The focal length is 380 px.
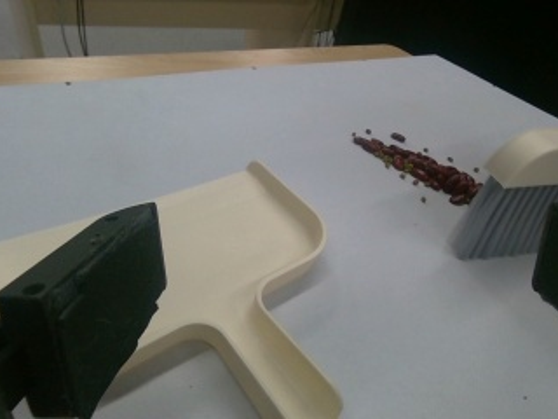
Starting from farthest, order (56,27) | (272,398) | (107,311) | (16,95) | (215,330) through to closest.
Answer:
(56,27) > (16,95) > (215,330) > (272,398) > (107,311)

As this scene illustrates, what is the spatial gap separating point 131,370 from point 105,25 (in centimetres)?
148.8

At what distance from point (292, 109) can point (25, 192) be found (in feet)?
0.815

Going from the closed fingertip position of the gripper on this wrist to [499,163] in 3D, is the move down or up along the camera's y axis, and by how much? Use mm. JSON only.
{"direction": "up", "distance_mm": 31}

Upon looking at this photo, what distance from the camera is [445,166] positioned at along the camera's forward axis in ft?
1.166

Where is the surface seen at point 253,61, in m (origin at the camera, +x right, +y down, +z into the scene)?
(-0.034, -0.207, 0.534)

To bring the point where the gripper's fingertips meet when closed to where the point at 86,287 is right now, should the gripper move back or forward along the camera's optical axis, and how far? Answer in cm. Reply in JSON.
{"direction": "back", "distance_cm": 4.5}

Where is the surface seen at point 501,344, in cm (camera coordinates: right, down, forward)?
(13.2, 8.1, 21.4)

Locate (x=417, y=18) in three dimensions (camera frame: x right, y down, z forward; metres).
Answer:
(0.446, -0.614, 1.178)

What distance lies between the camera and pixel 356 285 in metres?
0.232

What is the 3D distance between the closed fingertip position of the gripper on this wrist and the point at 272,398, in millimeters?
90

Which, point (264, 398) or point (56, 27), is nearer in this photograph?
point (264, 398)

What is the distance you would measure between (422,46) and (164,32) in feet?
3.130

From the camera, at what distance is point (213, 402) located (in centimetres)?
16.8

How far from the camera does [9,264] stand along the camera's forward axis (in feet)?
0.657

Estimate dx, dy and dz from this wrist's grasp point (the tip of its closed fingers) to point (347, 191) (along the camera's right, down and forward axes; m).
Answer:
(0.038, -0.017, 0.194)

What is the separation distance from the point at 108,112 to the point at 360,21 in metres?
1.351

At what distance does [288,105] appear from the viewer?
404 millimetres

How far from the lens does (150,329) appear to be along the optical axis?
187mm

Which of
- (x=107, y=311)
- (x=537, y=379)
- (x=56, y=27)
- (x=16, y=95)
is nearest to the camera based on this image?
(x=107, y=311)

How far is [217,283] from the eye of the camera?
0.704ft

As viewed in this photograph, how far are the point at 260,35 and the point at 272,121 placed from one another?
4.826ft

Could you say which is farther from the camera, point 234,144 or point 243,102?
point 243,102

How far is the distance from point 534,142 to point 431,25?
110.4cm

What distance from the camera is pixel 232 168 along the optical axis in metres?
0.300

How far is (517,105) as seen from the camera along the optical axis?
21.55 inches

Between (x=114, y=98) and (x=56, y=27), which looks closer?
(x=114, y=98)
